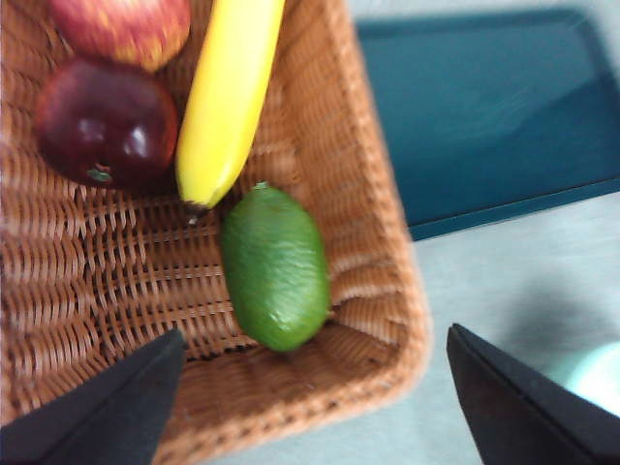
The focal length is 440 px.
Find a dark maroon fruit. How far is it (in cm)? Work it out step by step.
Position in the image: (107, 122)
Opposite edges: (91, 185), (121, 64)
Apparent span = √((121 - 91)² + (185 - 64)²) = 125 px
Physical span ≈ 6.1 cm
Depth = focal length × physical span / apparent span = 440 × 6.1 / 125 = 21.5 cm
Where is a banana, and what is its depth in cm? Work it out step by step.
Position in the image: (228, 96)
Opposite edges: (190, 90), (261, 108)
Apparent span = √((261 - 190)² + (108 - 90)²) = 73 px
Physical span ≈ 3.8 cm
Depth = focal length × physical span / apparent span = 440 × 3.8 / 73 = 22.9 cm
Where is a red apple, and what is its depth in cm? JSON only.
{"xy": [122, 24], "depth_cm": 20.6}
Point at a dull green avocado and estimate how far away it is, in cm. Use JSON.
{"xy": [276, 266], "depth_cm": 20.7}
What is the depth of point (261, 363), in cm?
23.4
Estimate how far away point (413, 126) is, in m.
0.307
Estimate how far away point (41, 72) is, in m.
0.235
